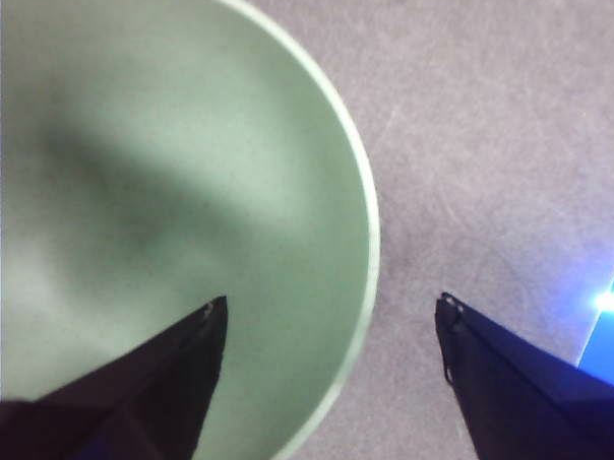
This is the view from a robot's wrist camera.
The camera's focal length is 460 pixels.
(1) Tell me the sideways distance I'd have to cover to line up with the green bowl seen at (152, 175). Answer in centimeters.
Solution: Roughly 8.1 cm left for the green bowl seen at (152, 175).
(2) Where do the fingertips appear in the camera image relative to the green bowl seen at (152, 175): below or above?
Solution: In the camera image, the fingertips are below the green bowl seen at (152, 175).
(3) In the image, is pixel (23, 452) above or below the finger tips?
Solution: In the image, pixel (23, 452) is below the finger tips.
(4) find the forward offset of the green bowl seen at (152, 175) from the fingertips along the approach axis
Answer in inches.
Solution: Estimated 3.4 in.
